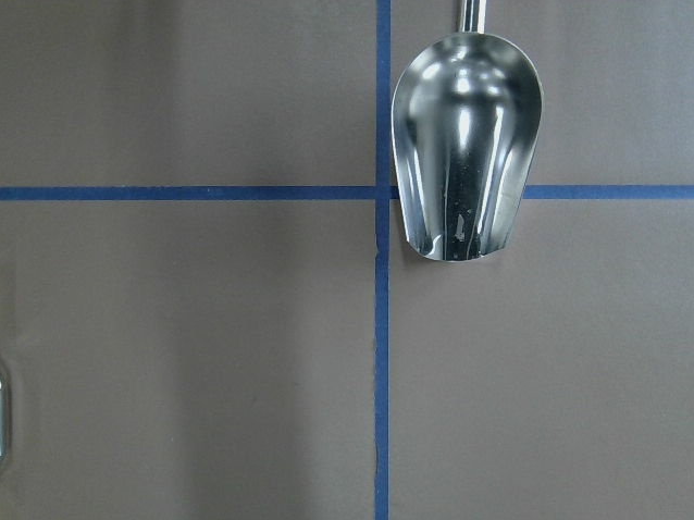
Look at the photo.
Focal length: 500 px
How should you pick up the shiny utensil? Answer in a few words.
Grip it by its handle.
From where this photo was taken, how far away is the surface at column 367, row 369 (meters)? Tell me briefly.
Roughly 0.364 m.
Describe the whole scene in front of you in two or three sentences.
I'm looking down at a flat, grey-brown surface divided by blue lines that cross near the upper middle. A shiny metal scoop lies to the right of the vertical line, its handle running out of the top of the view. Part of something with a rounded, light-coloured edge is just visible at the left side.
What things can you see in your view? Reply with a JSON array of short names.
["metal scoop", "blue lines", "grey-brown surface", "partly visible object with a rounded, light edge"]
